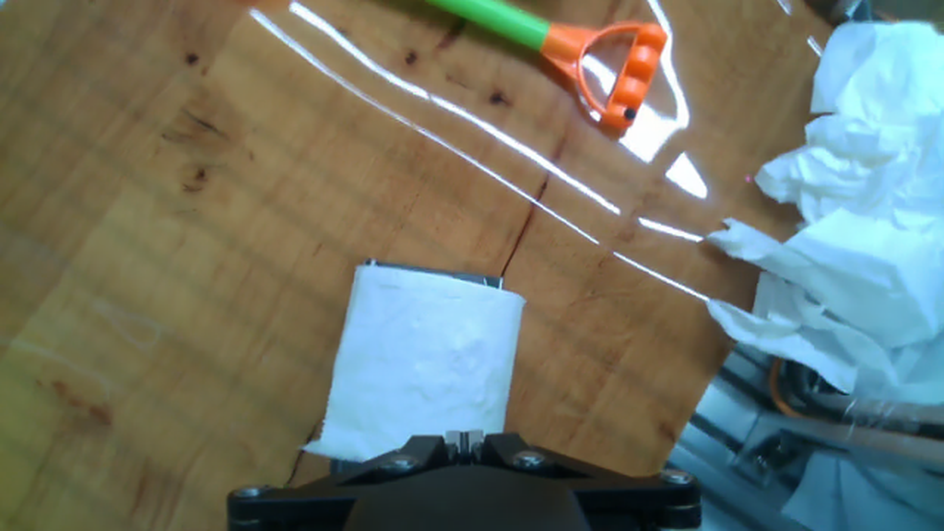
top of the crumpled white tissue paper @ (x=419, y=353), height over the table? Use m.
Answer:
0.120 m.
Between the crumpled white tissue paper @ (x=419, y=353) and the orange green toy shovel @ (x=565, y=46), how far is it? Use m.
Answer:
0.263 m.
